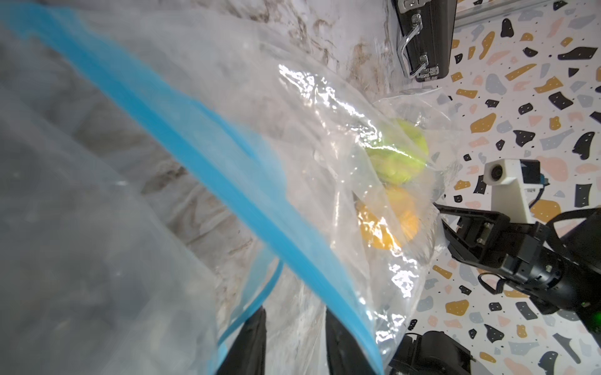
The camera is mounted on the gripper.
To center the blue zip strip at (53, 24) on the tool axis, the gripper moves 0.070 m left and 0.102 m up.
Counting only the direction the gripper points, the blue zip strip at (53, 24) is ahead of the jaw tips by 0.012 m.
